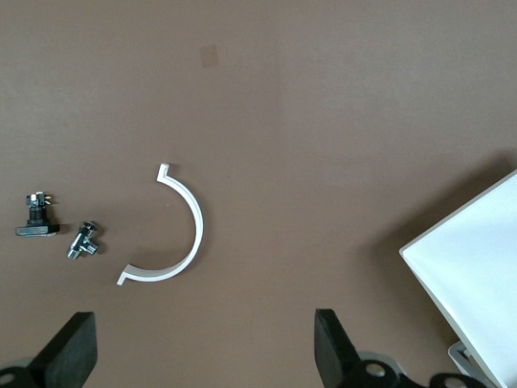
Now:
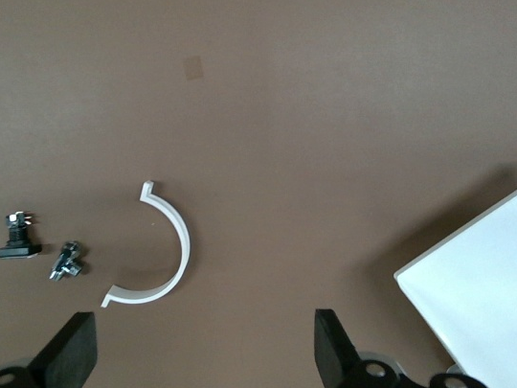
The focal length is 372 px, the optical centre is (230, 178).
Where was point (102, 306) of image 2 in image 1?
[118, 284]
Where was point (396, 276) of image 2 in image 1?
[402, 251]
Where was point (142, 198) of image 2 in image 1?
[158, 179]
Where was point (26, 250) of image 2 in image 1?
[45, 229]
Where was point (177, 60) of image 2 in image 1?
[194, 48]
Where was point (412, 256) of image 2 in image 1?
[415, 236]
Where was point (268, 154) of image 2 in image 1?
[279, 138]
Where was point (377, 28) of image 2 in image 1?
[383, 19]
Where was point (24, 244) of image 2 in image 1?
[43, 223]
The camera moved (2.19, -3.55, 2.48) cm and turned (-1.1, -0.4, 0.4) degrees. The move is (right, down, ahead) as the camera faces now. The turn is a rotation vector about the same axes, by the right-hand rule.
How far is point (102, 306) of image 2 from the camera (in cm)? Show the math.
Same point in image 1: (118, 284)
Lens distortion: small
Corrected for the turn = (118, 284) rotated by (1.1, 0.4, -0.4) degrees = (122, 277)
Disparity in y = 277 - 306 = -29 px
Pixels from centre = 277 - 178 = 99 px
Depth = (focal length · move down - pixels from centre · move ahead) / disparity = (372 · (-3.55) - 99 · 2.48) / (-29) = (-1320.6 - 245.52) / (-29) = -1566.12 / (-29) = 54.0 cm
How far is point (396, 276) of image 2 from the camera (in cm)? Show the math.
Same point in image 1: (402, 251)
Lens distortion: small
Corrected for the turn = (402, 251) rotated by (1.1, 0.4, -0.4) degrees = (405, 243)
Disparity in y = 243 - 276 = -33 px
Pixels from centre = 243 - 178 = 65 px
Depth = (focal length · move down - pixels from centre · move ahead) / disparity = (372 · (-3.55) - 65 · 2.48) / (-33) = (-1320.6 - 161.2) / (-33) = -1481.8 / (-33) = 44.9 cm
